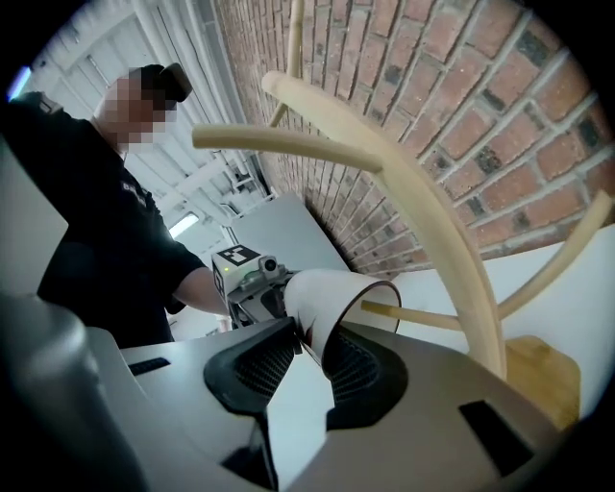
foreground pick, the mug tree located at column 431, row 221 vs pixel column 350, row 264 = mug tree located at column 431, row 221
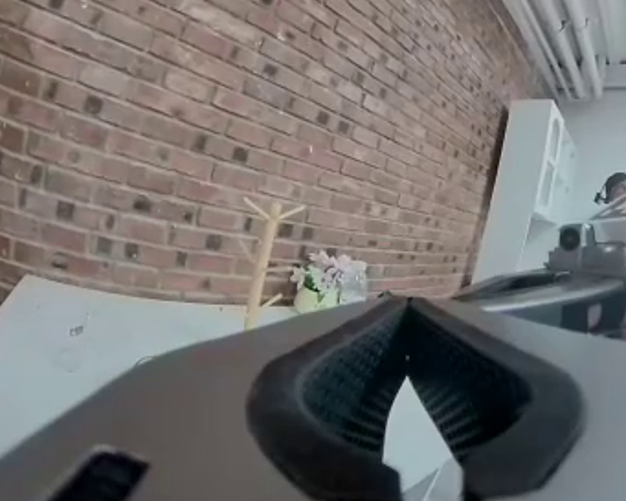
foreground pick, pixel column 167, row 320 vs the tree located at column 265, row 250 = tree located at column 265, row 250
